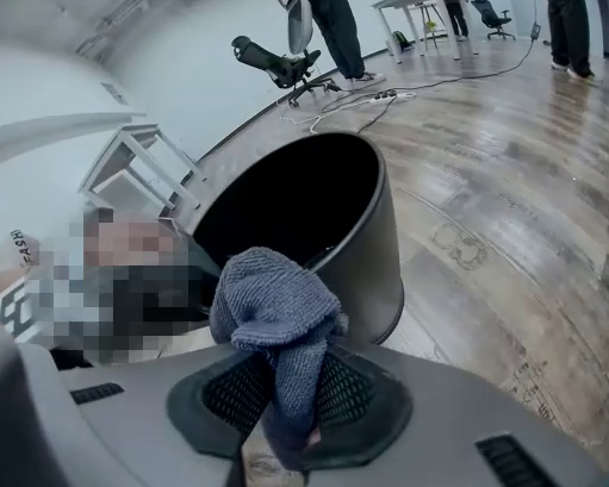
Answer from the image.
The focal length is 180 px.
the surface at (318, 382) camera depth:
0.08m.
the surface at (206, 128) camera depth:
2.62m.
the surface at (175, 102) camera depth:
2.16m.
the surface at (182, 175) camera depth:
2.41m.
